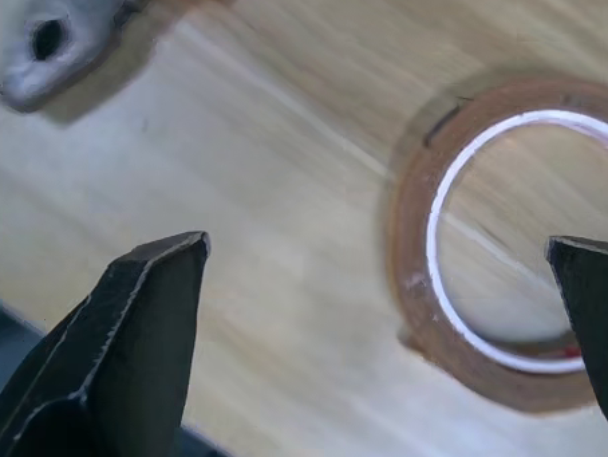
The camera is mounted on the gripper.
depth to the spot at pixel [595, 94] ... 7.4 inches
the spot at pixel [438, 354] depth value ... 7.6 inches
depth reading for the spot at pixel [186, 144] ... 7.3 inches
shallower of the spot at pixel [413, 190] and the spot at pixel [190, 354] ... the spot at pixel [190, 354]
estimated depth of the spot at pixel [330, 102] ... 7.4 inches
